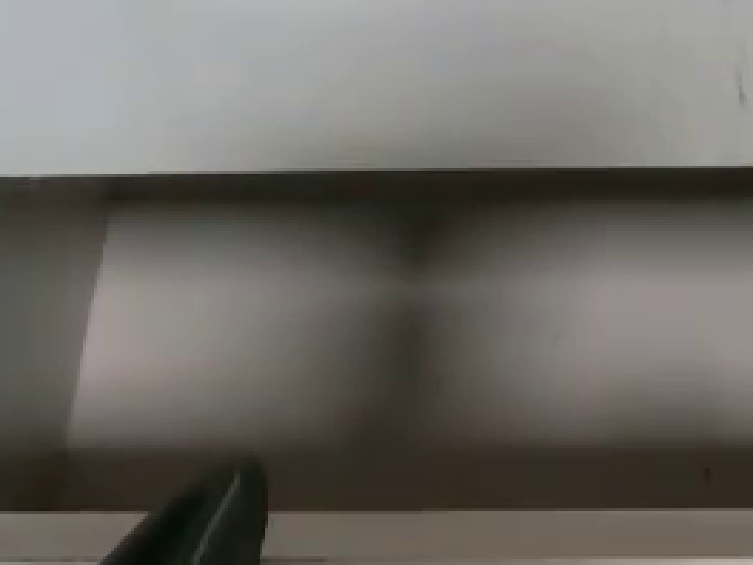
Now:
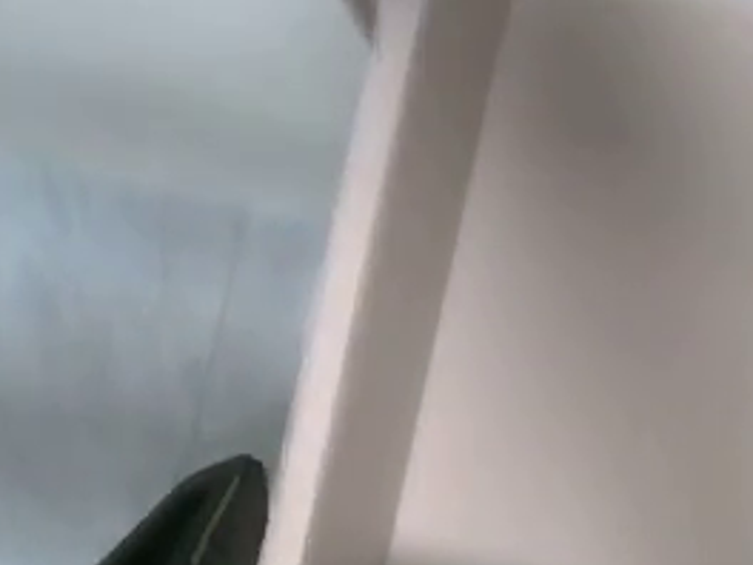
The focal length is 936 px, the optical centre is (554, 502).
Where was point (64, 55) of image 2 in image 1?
out of view
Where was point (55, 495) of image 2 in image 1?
out of view
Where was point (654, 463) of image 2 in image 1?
out of view
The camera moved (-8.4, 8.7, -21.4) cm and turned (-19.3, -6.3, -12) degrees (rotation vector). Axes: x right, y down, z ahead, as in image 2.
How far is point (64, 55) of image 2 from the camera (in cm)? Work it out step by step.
Same point in image 1: out of view, so can't triangulate
Depth ~ 49.3 cm
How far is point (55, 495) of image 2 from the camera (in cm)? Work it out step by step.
Same point in image 1: out of view, so can't triangulate
Depth ~ 90.1 cm
